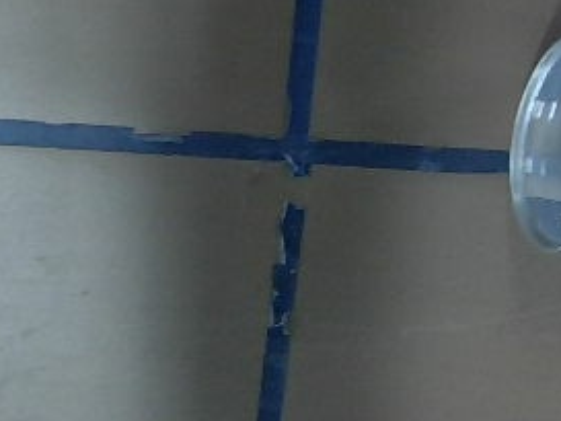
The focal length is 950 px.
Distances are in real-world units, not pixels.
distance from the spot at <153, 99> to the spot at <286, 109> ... 5.1 cm
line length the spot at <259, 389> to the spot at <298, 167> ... 9.7 cm
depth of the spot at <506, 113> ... 37.7 cm
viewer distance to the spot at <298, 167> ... 37.3 cm
